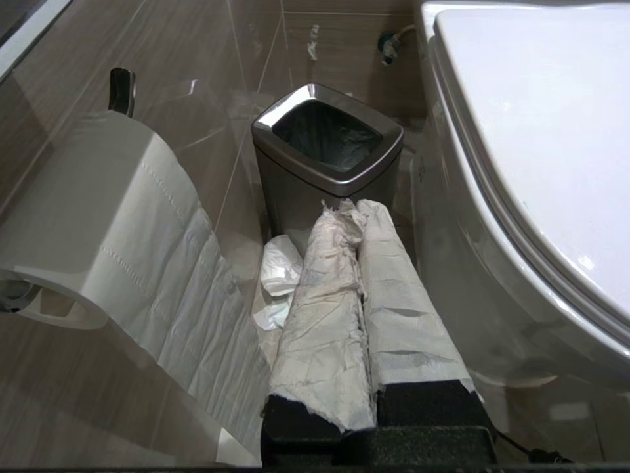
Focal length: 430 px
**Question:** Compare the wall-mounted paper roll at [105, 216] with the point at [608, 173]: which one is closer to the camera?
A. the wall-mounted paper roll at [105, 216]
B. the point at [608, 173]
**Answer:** A

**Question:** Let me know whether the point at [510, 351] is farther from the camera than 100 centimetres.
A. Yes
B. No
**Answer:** B

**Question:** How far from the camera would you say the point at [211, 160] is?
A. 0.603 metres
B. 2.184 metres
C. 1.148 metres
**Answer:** A

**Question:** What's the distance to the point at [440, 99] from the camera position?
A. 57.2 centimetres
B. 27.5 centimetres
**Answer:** A

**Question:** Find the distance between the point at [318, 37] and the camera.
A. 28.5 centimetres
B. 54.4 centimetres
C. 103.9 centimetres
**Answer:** C

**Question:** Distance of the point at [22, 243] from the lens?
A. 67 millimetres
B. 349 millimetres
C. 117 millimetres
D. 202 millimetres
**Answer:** D

